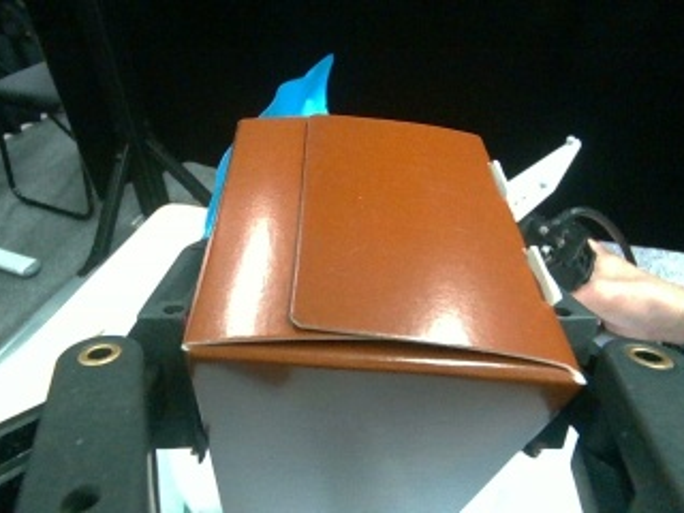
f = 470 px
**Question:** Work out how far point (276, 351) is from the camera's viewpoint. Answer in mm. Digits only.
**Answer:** 66

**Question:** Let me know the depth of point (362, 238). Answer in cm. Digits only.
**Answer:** 8.2

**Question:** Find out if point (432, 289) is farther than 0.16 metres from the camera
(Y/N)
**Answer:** N

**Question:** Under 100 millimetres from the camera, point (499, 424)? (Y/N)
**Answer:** Y

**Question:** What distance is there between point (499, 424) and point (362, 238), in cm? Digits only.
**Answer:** 3.8

